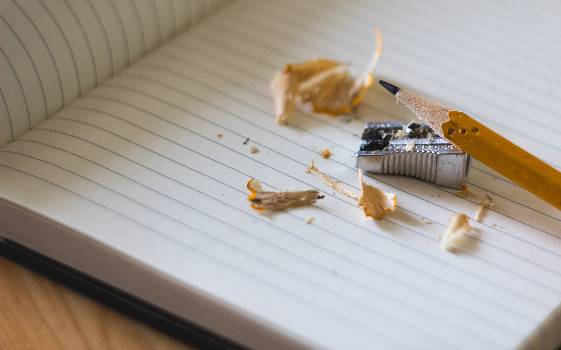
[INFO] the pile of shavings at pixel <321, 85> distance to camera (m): 0.17
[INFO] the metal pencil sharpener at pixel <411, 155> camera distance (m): 0.14
